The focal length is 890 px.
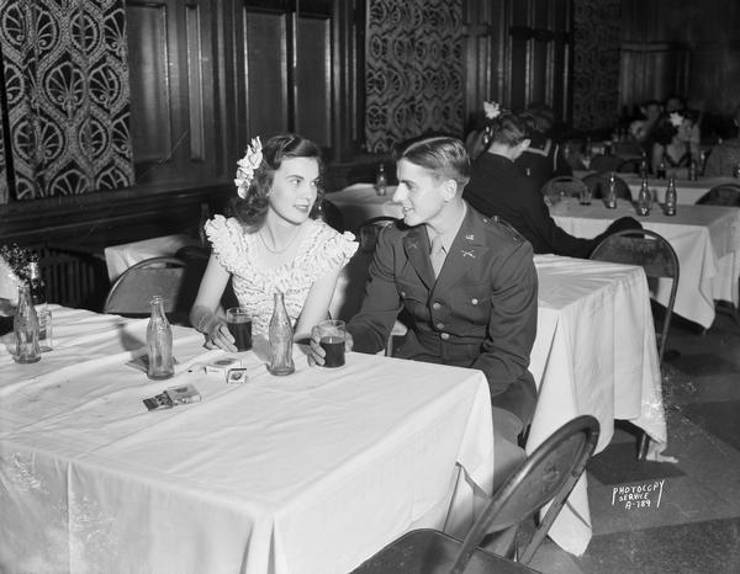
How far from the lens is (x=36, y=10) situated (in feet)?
15.2

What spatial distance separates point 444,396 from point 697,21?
1139cm

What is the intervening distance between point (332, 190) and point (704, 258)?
328cm

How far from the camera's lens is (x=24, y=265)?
12.7 ft

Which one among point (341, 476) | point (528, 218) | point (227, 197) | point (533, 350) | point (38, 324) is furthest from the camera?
point (227, 197)

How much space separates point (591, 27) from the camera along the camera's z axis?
11.1 m

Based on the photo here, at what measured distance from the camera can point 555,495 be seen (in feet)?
6.20

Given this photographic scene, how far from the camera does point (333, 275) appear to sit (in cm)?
292

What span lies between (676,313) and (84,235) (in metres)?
3.40

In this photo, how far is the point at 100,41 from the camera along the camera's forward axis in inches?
197

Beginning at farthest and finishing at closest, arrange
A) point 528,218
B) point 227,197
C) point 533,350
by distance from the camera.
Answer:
point 227,197, point 528,218, point 533,350

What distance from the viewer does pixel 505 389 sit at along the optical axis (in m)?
2.70

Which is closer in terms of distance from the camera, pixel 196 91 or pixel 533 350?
pixel 533 350

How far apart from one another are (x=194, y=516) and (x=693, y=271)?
12.3ft

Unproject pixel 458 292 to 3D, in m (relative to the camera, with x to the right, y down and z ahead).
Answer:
(0.27, 0.02, 2.72)

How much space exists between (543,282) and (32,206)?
114 inches

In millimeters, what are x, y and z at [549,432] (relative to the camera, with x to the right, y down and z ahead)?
(586, 477, 2920)

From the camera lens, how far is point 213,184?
5938mm

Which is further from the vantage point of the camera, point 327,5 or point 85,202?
point 327,5

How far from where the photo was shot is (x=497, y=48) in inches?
362

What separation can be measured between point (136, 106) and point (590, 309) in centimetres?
355

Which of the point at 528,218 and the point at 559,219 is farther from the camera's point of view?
the point at 559,219

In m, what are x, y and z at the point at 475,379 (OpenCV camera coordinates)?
(0.25, 0.22, 2.15)
